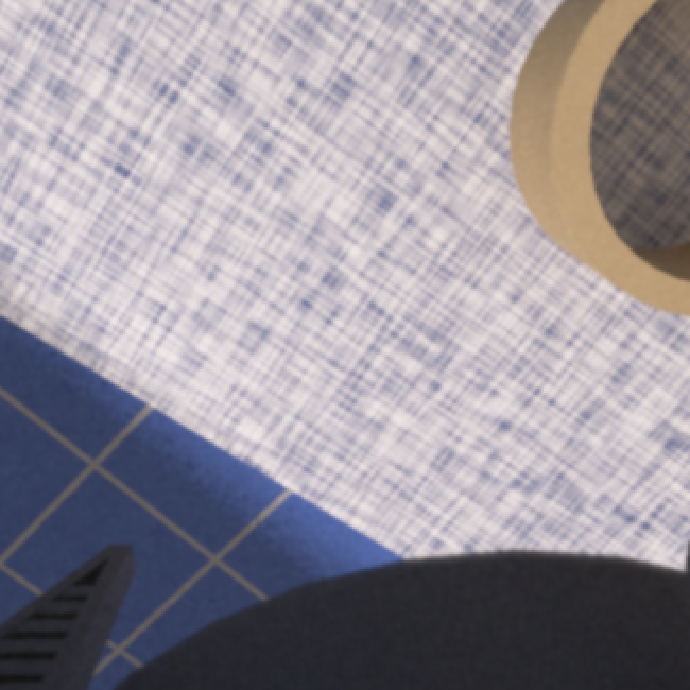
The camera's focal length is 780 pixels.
> From the camera, how far is the spot at (457, 221), in centimetres? No need to be exact. Number only.
24
> So how far away from us is the spot at (73, 472) in this picture, in centimetres? No need to be exact. Number only.
27
> Between the spot at (457, 221) and the spot at (325, 446), what's the distance, in centimetres? No need to be exact. Number only.
9
> distance camera the spot at (325, 446)
Answer in centimetres. No need to be exact. Number only.
26
> Need depth of the spot at (179, 370) from the camera. Answer in centimetres. No need to be exact. Number only.
25
> I'd like the distance from the camera to the spot at (145, 119). Answer in centimetres. No need to be exact. Number only.
23
> Quick one: depth of the spot at (451, 495), in centimetres? No need to be exact. Number only.
27
> How much is the distance from the spot at (304, 349) to the spot at (451, 495), in centimetres? No need to be exact. Number only.
7
